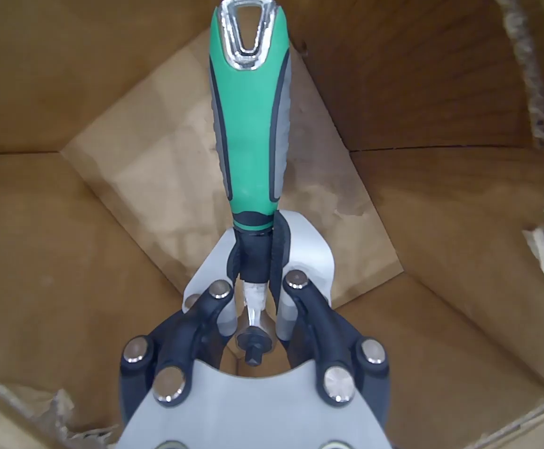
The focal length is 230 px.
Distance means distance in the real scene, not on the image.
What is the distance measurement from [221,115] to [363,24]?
0.282 feet

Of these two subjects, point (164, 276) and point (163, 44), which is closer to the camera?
point (163, 44)

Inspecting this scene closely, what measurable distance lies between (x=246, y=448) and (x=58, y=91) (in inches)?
7.59

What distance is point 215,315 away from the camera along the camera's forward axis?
80 millimetres

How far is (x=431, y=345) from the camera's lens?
182mm

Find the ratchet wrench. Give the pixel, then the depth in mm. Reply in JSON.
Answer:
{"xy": [247, 135], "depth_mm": 90}

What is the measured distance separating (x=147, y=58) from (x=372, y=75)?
15.1cm

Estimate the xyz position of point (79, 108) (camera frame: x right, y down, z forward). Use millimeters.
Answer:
(-141, -84, 153)

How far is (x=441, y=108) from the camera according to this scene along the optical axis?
0.319 feet

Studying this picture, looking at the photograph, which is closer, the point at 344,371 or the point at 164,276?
the point at 344,371

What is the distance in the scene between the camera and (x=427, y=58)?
0.088 meters

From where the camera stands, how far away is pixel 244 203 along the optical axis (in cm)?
10.7

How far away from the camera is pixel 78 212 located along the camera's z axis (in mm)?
175

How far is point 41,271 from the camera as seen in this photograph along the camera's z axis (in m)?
0.127

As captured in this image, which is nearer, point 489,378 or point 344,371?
point 344,371

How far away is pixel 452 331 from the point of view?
0.595 feet

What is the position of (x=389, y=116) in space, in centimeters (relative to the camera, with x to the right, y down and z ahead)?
(6.8, -6.2, 13.2)

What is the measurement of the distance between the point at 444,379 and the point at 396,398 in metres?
0.036

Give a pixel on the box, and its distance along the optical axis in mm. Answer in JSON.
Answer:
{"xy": [442, 87], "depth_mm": 90}
